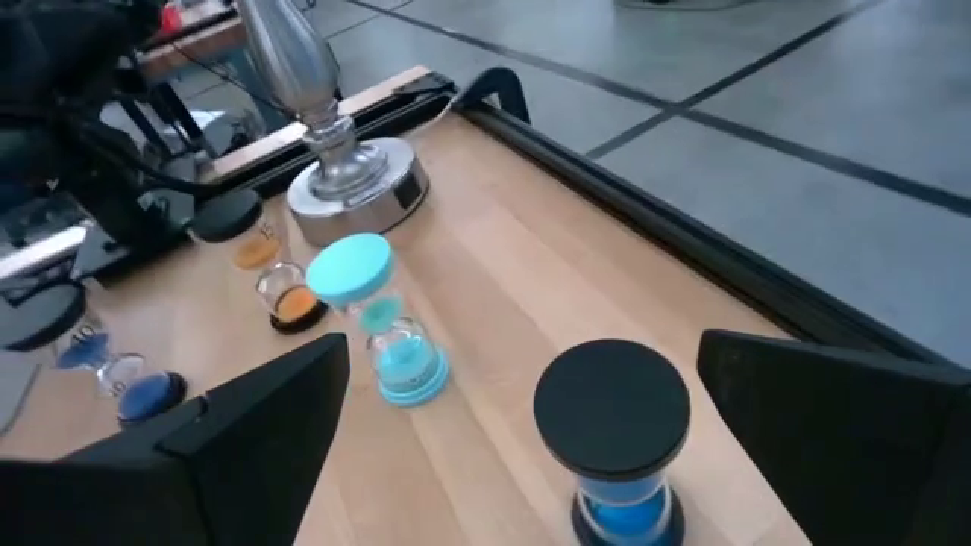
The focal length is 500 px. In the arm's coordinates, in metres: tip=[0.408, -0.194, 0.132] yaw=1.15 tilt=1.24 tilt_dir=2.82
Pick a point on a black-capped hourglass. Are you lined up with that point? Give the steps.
Black-capped hourglass: at (615, 401)
Spot straight below the gripper: (568, 462)
Gap right in the image ≈ 0.015 m
Gap up in the image ≈ 0.017 m
Image right, in the arm's axes = (cos(yaw), sin(yaw)) = (cos(1.15), sin(1.15)) = (0.408, 0.913)
Image up, in the arm's axes = (-sin(yaw), cos(yaw)) = (-0.913, 0.408)
Move = gap right × image right + gap up × image up = 0.015 × (0.408, 0.913) + 0.017 × (-0.913, 0.408) = (-0.009, 0.021) m
Goal = tip + move = (0.408, -0.194) + (-0.009, 0.021) = (0.399, -0.173) m
Distance to move = √((-0.009)² + 0.021²) = 0.023 m
Lined up (within 0.02 m)? 0.023 ≥ 0.02, so no
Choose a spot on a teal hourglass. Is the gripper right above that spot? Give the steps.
Teal hourglass: at (381, 322)
Spot straight below the gripper: (568, 462)
Gap right in the image ≈ -0.092 m
Gap up in the image ≈ 0.110 m
Image right, in the arm's axes = (cos(yaw), sin(yaw)) = (cos(1.15), sin(1.15)) = (0.408, 0.913)
Image up, in the arm's axes = (-sin(yaw), cos(yaw)) = (-0.913, 0.408)
Move = gap right × image right + gap up × image up = -0.092 × (0.408, 0.913) + 0.110 × (-0.913, 0.408) = (-0.138, -0.039) m
Goal = tip + move = (0.408, -0.194) + (-0.138, -0.039) = (0.270, -0.233) m
Distance to move = √((-0.138)² + (-0.039)²) = 0.143 m
Lined up (within 0.02 m)? 0.143 ≥ 0.02, so no
